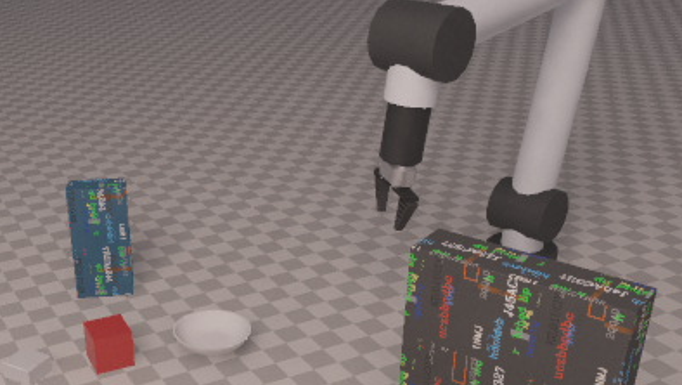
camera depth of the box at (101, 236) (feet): 4.1
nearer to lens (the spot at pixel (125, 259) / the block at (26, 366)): block at (26, 366)
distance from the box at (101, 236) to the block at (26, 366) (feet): 0.8
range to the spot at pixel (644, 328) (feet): 2.6
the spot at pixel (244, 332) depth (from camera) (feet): 3.9
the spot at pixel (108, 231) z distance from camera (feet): 4.1
